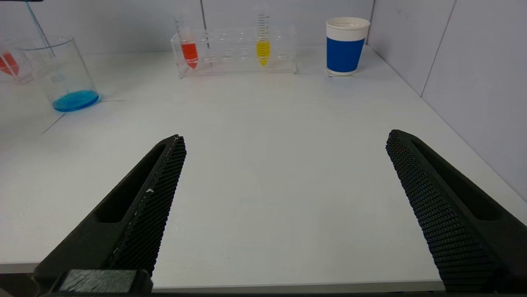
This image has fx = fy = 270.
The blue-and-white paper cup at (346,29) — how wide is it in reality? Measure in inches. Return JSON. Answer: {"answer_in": 2.5}
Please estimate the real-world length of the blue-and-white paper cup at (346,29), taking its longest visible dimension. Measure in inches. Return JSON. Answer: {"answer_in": 4.2}
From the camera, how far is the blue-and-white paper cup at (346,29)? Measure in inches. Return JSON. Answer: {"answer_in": 17.9}
